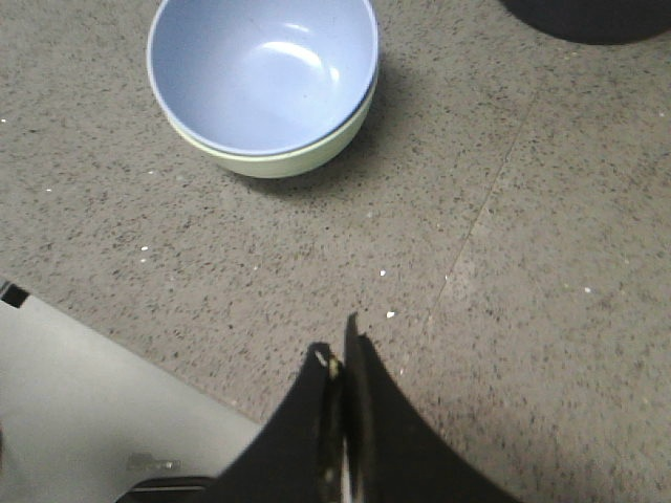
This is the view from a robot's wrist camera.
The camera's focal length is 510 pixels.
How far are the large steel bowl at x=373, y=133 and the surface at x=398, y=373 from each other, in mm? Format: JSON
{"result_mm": null}

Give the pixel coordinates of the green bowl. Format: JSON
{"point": [289, 159]}

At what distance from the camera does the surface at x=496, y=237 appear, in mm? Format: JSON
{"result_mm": 312}

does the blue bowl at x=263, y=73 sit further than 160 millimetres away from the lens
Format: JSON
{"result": true}

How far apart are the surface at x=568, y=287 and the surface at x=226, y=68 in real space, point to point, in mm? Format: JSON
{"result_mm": 251}

